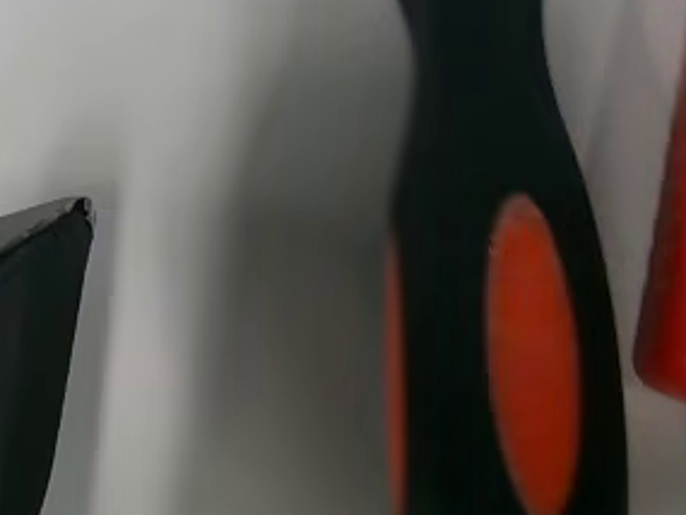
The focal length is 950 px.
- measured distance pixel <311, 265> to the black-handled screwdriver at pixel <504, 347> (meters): 0.024
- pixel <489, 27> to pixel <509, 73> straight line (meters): 0.006
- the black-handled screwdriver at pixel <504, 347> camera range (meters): 0.095
